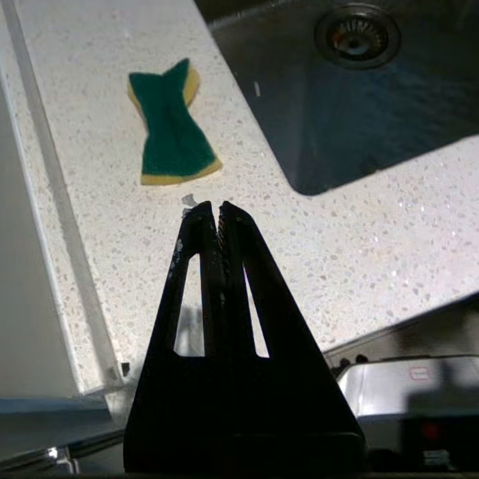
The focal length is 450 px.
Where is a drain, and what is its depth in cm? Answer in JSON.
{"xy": [355, 32], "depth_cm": 61.7}
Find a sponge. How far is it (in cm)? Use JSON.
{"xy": [179, 160], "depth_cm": 33.5}
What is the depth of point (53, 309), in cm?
26.6
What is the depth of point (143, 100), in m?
0.349
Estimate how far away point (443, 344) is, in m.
0.930
